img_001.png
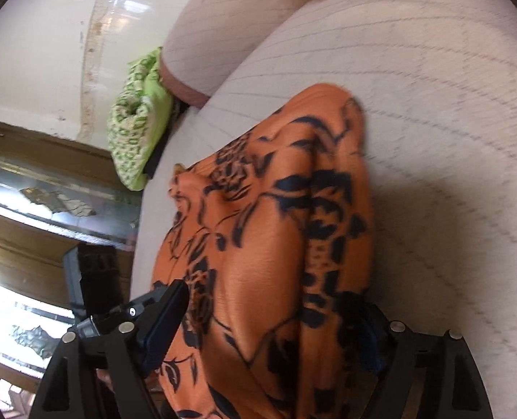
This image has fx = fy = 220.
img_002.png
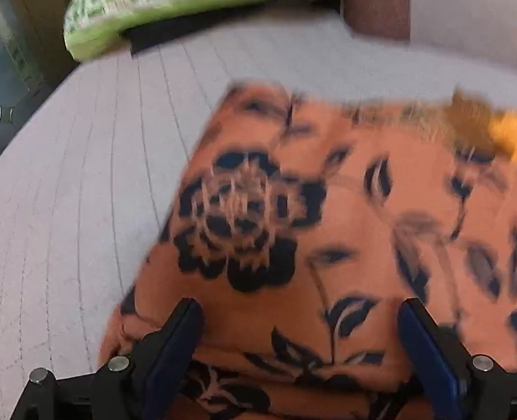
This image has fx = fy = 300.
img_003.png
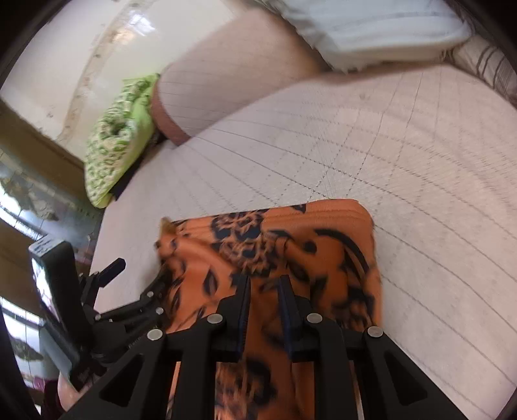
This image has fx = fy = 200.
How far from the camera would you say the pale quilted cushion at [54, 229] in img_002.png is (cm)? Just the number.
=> 21.6
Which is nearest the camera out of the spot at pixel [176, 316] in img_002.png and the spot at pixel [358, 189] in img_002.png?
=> spot at pixel [176, 316] in img_002.png
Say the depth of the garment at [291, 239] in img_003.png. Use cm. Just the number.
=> 14.6
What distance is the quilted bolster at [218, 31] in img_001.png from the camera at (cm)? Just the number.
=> 37.9
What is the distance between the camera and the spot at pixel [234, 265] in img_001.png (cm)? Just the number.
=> 8.8
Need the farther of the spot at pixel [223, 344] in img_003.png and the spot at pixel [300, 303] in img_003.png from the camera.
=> spot at pixel [300, 303] in img_003.png
